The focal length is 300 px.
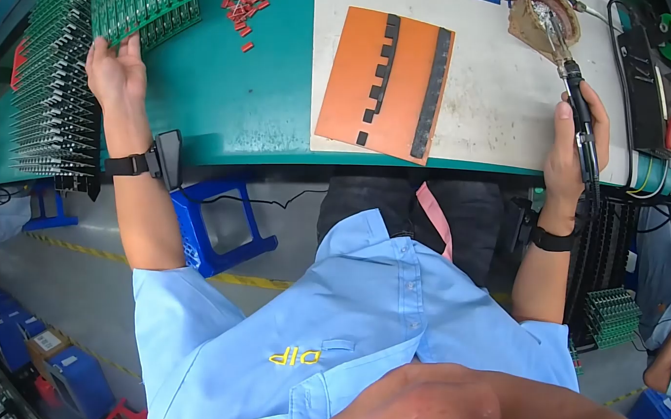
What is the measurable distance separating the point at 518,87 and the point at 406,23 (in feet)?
0.508

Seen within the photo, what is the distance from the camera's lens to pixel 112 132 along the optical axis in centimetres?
27.5

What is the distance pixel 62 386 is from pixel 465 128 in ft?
8.540

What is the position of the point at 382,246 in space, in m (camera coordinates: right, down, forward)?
(0.078, 0.061, 0.492)

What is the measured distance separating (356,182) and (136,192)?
375mm

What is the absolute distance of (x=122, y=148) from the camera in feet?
0.929

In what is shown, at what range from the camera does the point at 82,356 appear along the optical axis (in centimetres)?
137.1

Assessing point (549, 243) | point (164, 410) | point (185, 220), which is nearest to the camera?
point (164, 410)

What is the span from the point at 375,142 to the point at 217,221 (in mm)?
1119

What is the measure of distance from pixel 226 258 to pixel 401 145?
0.670 m

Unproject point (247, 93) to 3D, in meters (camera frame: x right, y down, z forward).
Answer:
(-0.110, -0.149, 0.348)

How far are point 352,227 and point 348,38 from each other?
12.43 inches

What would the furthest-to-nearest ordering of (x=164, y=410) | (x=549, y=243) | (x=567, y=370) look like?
(x=549, y=243), (x=567, y=370), (x=164, y=410)

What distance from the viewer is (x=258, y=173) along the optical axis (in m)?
1.124

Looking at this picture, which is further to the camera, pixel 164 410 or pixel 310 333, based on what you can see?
pixel 310 333

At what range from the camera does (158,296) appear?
0.281m

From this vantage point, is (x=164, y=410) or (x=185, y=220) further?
(x=185, y=220)

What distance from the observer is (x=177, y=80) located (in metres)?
0.363

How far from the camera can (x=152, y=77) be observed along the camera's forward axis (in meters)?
0.367

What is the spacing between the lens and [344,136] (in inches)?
13.16

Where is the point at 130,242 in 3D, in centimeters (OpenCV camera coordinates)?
(-26.3, 4.2, 31.8)

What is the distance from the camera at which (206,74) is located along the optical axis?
1.158 feet
